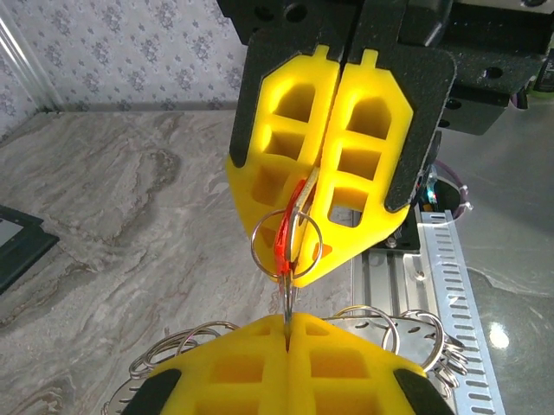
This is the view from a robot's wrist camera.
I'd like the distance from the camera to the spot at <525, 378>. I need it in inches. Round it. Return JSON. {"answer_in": 12}
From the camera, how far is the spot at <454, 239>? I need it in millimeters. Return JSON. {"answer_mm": 421}
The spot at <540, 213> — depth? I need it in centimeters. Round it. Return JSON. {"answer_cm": 43}
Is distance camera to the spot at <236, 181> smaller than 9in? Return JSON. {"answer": true}
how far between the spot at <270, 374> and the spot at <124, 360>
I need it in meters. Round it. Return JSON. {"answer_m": 0.35}
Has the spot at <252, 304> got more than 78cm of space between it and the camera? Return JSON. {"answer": false}
